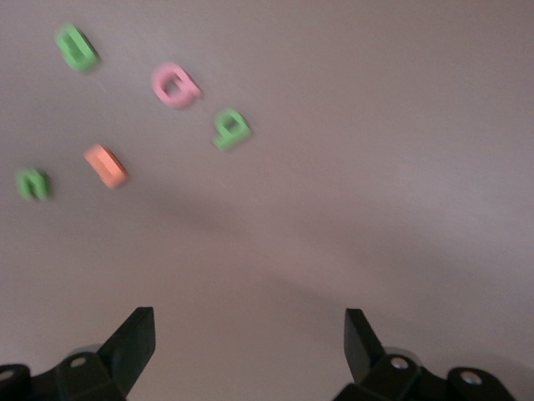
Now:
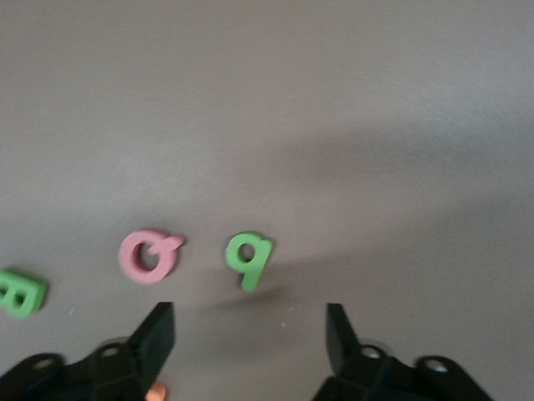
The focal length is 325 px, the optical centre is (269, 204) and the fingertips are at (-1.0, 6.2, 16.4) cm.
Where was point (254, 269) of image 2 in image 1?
[231, 140]
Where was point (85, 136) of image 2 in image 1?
out of view
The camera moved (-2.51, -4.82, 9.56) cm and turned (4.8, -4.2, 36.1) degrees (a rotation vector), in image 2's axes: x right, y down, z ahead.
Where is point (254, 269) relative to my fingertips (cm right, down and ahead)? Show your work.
Same point in image 1: (231, 140)
Lens distortion: small
With the camera's turn undone = (231, 140) rotated by (-4.8, 4.2, -36.1) degrees = (232, 193)
Shift in y = 193 - 269 = -76 px
Pixels from centre = 193 - 204 = -11 px
Depth = (focal length * move down - pixels from centre * move ahead) / shift = (325 * (-4.82) - (-11) * 9.56) / (-76) = (-1566.5 - (-105.16)) / (-76) = -1461.34 / (-76) = 19.2 cm
Right of the camera = (x - centre x) * depth / focal length = (254 - 269) * 19.2 / 325 = -0.9 cm
Down from the camera = (y - centre y) * depth / focal length = (269 - 204) * 19.2 / 325 = 3.8 cm
Offset = (right, down, depth) - fingertips = (-0.9, 3.8, 19.2) - (-1.0, 6.2, 16.4) = (0.1, -2.4, 2.8) cm
Would closing now pinch that exact spot? no
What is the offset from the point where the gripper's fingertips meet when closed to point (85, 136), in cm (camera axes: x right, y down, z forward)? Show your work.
Same point in image 1: out of view, so can't triangulate
Estimated depth ~ 19.5 cm
Right of the camera ~ -11.2 cm
Down from the camera ~ -4.1 cm
Offset = (right, down, depth) - fingertips = (-11.2, -4.1, 19.5) - (-1.0, 6.2, 16.4) = (-10.2, -10.3, 3.1) cm
Would closing now pinch that exact spot? no
